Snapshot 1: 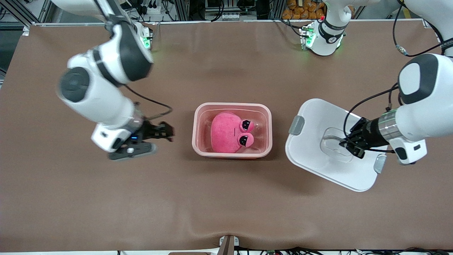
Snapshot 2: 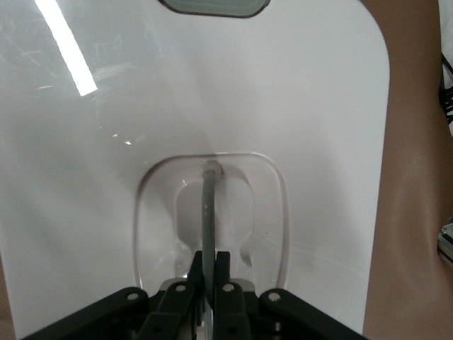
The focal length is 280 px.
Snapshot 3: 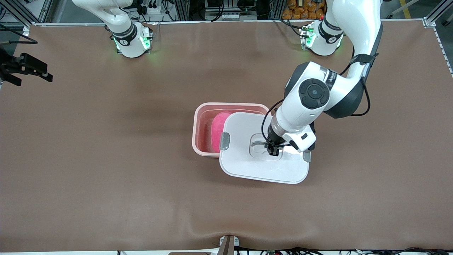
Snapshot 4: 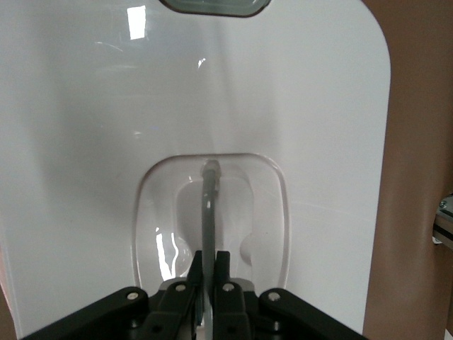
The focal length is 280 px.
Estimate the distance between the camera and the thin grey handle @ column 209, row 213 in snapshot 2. approx. 13.7 cm
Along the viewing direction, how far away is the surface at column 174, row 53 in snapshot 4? approx. 23.3 cm
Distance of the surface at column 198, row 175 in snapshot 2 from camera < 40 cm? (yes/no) yes
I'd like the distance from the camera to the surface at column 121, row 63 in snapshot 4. approx. 23.0 cm
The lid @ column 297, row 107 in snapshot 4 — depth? approx. 28.1 cm
